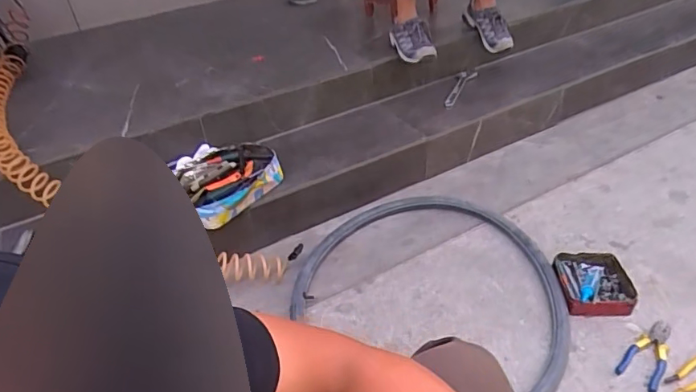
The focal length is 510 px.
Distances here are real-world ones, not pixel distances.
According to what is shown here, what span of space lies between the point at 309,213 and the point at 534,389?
0.759 meters

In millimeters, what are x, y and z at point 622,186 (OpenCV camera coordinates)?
(808, -27, 1513)

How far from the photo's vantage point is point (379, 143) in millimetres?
1555

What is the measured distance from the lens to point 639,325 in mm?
1140

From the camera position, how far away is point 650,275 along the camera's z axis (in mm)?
1247

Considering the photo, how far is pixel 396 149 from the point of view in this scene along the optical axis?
1517 millimetres

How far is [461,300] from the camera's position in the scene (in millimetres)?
1240

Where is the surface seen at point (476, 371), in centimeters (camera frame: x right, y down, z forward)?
(13.2, 18.1, 52.6)

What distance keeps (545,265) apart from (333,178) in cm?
60.9

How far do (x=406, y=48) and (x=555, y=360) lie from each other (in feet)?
3.408

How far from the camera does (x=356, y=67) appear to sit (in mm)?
1753

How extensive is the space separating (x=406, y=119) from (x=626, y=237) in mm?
713

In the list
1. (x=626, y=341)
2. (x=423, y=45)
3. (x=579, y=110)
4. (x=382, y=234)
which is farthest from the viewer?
(x=579, y=110)

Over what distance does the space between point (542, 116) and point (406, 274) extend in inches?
31.79

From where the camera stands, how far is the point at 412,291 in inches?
50.25

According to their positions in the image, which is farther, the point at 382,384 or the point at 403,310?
the point at 403,310

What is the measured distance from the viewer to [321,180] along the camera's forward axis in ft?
4.795

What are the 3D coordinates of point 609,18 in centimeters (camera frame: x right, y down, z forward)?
(100.6, -68.4, 197.9)

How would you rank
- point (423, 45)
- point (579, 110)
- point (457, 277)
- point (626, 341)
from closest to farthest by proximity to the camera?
1. point (626, 341)
2. point (457, 277)
3. point (423, 45)
4. point (579, 110)

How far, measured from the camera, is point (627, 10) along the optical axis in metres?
1.970

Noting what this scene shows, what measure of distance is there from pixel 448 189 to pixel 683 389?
2.600 feet

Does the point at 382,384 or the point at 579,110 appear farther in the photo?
the point at 579,110

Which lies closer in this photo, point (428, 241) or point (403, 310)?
point (403, 310)
